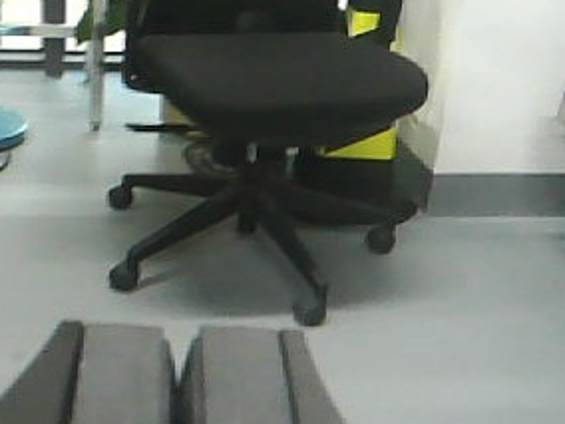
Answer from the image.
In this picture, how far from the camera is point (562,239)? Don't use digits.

Two hundred twenty-eight centimetres

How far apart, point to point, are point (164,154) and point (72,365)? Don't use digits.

Two hundred forty-eight centimetres

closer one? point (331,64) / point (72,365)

Point (72,365)

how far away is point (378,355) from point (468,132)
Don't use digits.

Seventy-four centimetres

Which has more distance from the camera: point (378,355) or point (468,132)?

Point (468,132)

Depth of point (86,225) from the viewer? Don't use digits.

Two hundred fifteen centimetres

